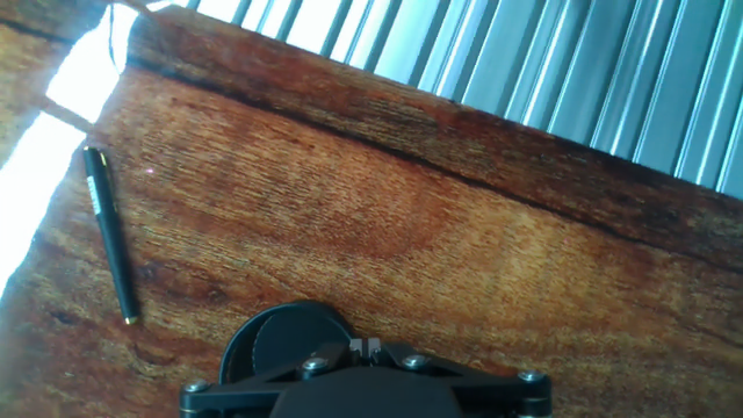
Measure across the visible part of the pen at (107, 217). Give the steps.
Real size ≈ 14.1 cm
Opposite edges: (91, 147), (131, 323)
Apparent size = √((131 − 91)² + (323 − 147)²) = 180 px
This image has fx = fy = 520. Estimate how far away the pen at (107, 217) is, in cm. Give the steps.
Distance = focal length × real size / apparent size = 520 × 14.1 / 180 = 40.7 cm
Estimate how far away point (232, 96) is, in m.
0.438
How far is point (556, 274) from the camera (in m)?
0.435
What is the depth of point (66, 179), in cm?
42.0
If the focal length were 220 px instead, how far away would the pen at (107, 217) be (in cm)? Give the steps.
Distance = focal length × real size / apparent size = 220 × 14.1 / 180 = 17.2 cm
